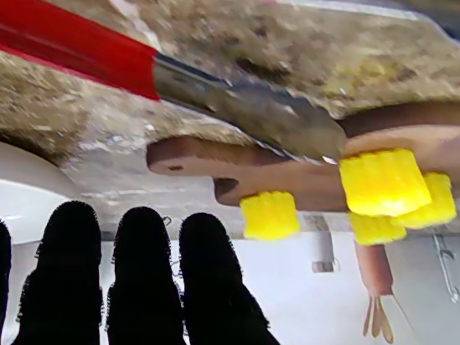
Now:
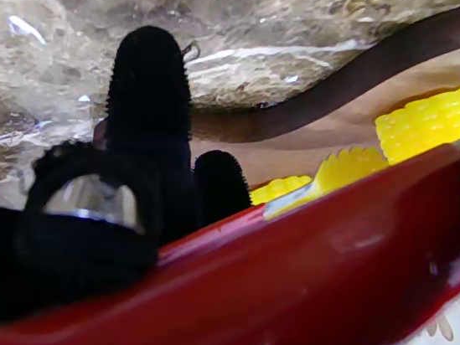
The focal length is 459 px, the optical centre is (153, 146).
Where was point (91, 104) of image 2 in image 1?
[153, 131]
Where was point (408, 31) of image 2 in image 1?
[367, 113]
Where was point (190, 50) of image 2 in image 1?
hidden
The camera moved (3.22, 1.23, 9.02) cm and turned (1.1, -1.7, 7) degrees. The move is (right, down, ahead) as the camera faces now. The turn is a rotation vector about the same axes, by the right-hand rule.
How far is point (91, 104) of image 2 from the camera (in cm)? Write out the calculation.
Match in image 1: (153, 131)
Lens distortion: small
Without the rotation = (153, 131) rotated by (-1.1, 1.7, -7) degrees = (165, 139)
Parallax in x = 165 - 91 = 74 px
Pixels from centre = 165 - 153 = 12 px
Depth = (focal length · move right - pixels from centre · move ahead) / parallax = (459 · 3.22 - 12 · 9.02) / 74 = (1477.98 - 108.24) / 74 = 1369.74 / 74 = 18.5 cm
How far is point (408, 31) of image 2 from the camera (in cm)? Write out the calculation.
Match in image 1: (367, 113)
Lens distortion: small
Without the rotation = (367, 113) rotated by (-1.1, 1.7, -7) degrees = (378, 94)
Parallax in y = 94 - 31 = 63 px
Pixels from centre = 94 - 146 = -52 px
Depth = (focal length · move down - pixels from centre · move ahead) / parallax = (459 · 1.23 - (-52) · 9.02) / 63 = (564.57 - (-469.04)) / 63 = 1033.61 / 63 = 16.4 cm
